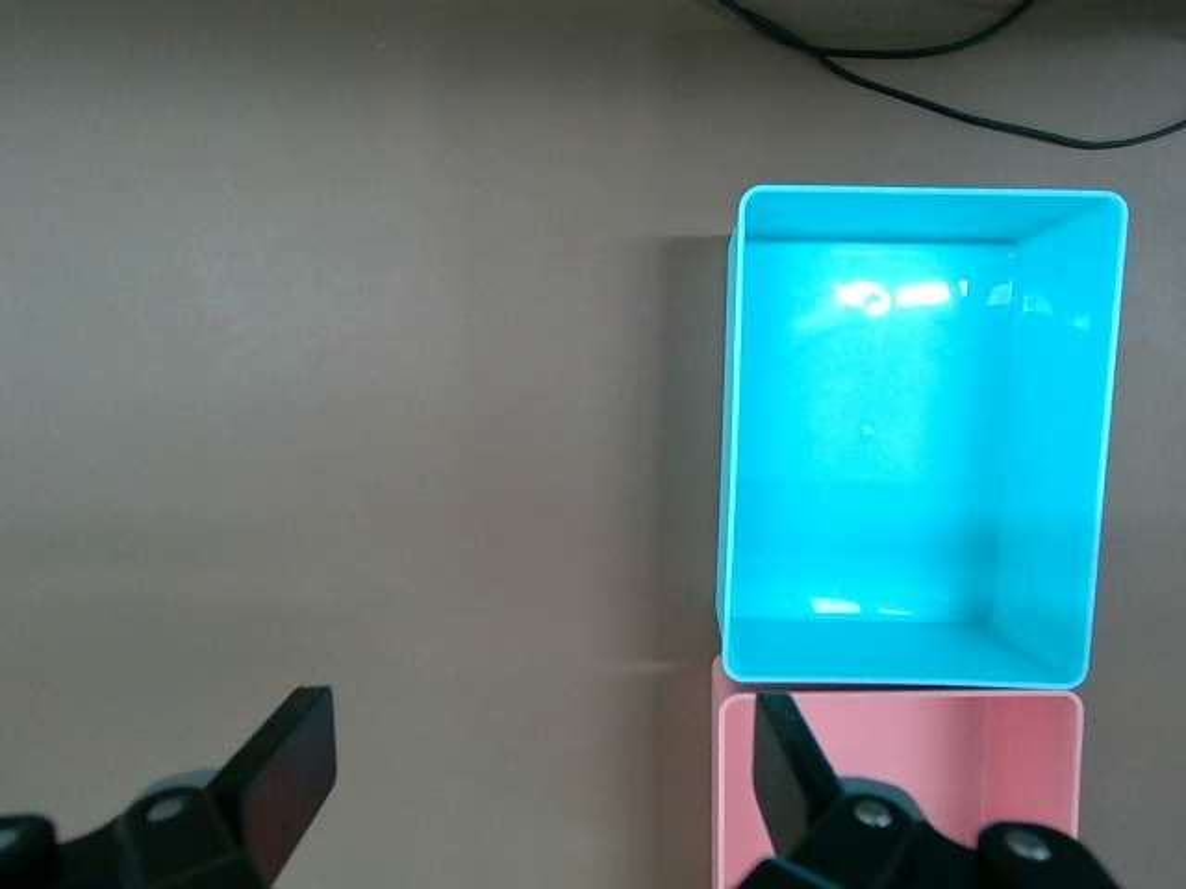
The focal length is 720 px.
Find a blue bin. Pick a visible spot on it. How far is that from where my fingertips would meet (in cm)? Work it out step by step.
Where the fingertips would meet: pixel (550, 708), depth: about 16.4 cm
Blue bin: pixel (920, 362), depth: about 55.5 cm
Ahead = object depth - fingertip depth = 55.5 - 16.4 = 39.1 cm
Right of the fingertips: about 26.1 cm
Down from the fingertips: about -12.6 cm
Total distance = sqrt(ahead^2 + right^2 + down^2) = sqrt(39.1^2 + 26.1^2 + (-12.6)^2) = 48.7 cm
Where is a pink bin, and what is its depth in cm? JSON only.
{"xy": [983, 758], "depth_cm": 57.6}
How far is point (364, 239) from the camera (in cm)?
55.3
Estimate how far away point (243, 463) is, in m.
0.57
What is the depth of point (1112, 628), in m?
0.57
